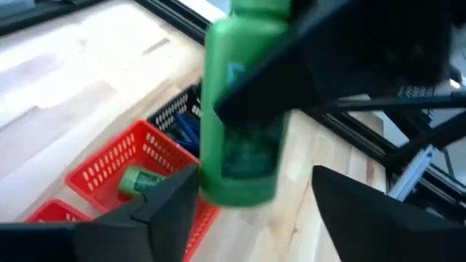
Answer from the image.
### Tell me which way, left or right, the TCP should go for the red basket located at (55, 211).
Left.

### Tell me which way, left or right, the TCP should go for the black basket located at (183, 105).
Left.

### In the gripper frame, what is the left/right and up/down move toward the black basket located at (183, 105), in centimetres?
Left 9.5 centimetres, then down 3.5 centimetres.

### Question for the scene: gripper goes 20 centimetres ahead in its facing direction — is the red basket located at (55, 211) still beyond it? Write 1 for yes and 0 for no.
0

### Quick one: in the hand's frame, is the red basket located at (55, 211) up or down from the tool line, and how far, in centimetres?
Down 9.1 centimetres.

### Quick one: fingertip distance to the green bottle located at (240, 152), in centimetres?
1.5 centimetres.

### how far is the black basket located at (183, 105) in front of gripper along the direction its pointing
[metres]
0.283 metres.

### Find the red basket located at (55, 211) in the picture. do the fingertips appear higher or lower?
Higher.

